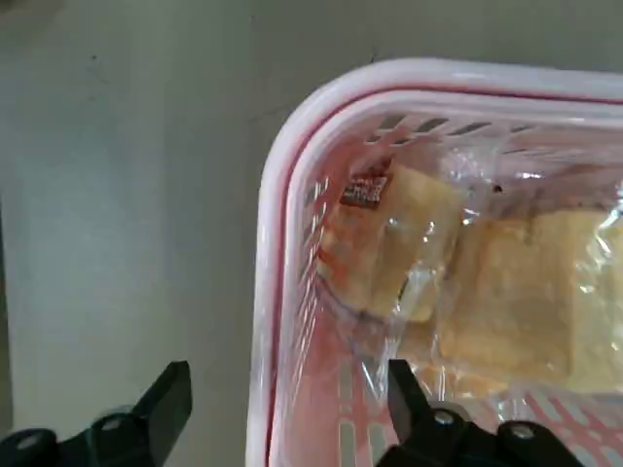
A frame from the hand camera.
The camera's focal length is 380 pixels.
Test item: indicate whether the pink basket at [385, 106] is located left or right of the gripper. Relative to my fingers, the pink basket at [385, 106] is on my right.
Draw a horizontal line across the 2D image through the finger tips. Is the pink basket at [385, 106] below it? No.
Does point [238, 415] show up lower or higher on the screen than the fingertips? Point [238, 415] is lower in the photo.
